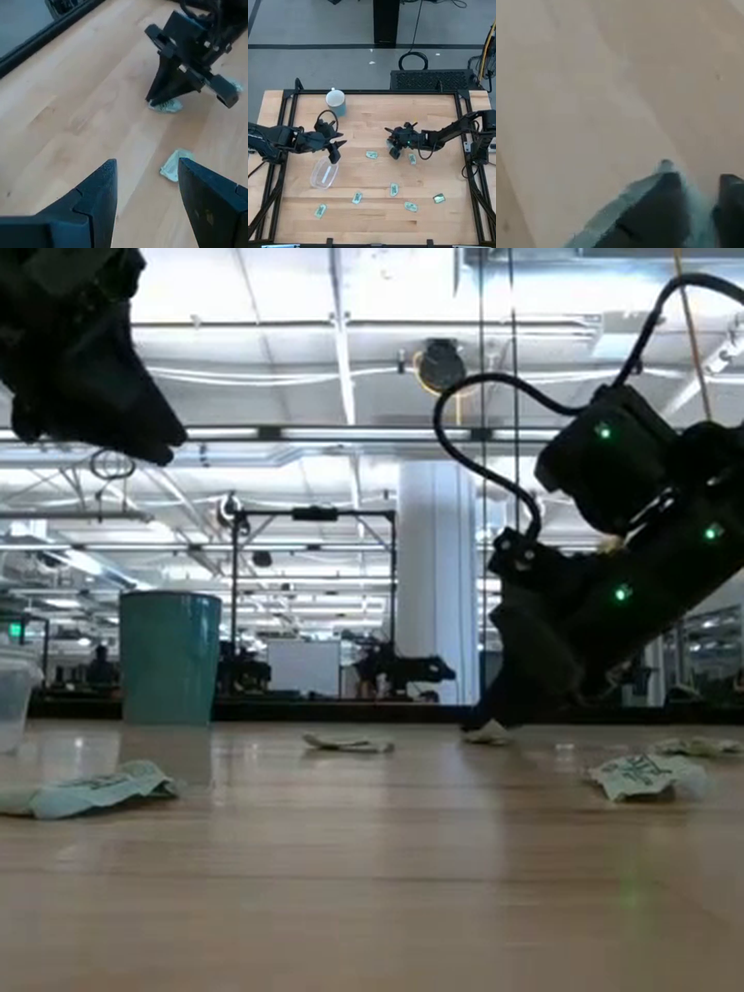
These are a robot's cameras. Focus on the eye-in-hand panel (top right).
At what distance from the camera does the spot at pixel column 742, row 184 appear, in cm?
About 9.5 cm.

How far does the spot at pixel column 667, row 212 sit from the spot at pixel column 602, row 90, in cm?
About 6.6 cm.

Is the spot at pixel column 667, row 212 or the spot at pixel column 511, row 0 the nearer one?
The spot at pixel column 667, row 212.

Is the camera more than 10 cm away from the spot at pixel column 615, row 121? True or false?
True.

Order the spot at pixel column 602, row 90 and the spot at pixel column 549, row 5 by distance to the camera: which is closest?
The spot at pixel column 602, row 90.

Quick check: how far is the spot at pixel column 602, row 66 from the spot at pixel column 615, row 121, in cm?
About 2.3 cm.

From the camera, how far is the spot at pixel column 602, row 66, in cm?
About 14.3 cm.

